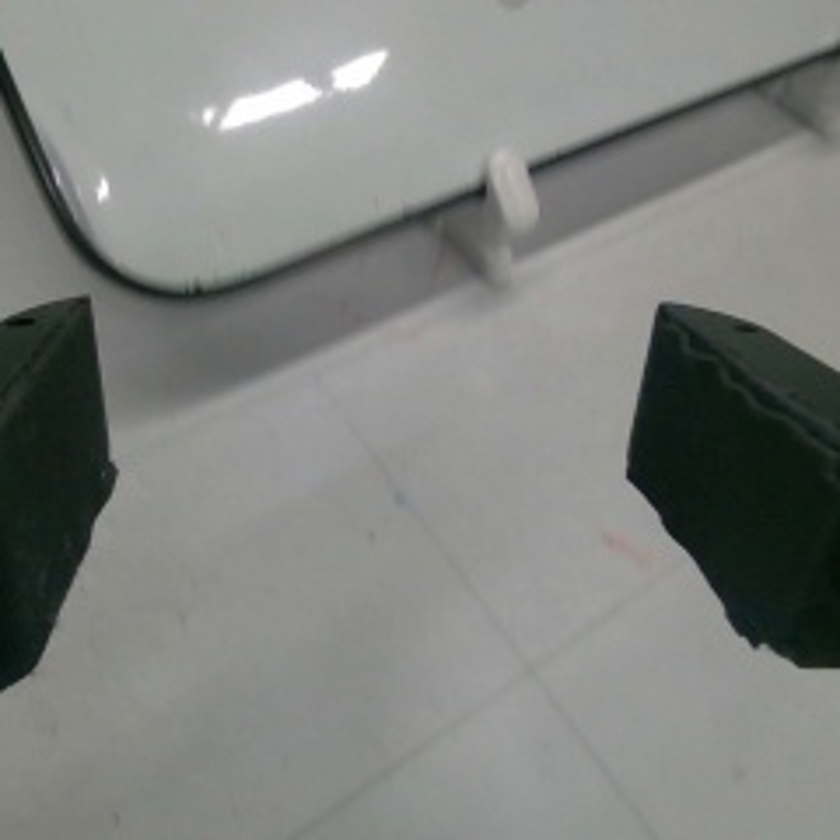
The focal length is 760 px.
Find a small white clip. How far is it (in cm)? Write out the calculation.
Pixel: (481, 236)
Opposite edges: (473, 261), (527, 171)
Apparent size = √((527 - 473)² + (261 - 171)²) = 105 px
Real size ≈ 3.2 cm
Distance = focal length · real size / apparent size = 760 · 3.2 / 105 = 23.2 cm
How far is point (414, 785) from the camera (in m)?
0.154
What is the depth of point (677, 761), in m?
0.162
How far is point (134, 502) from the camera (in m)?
0.182
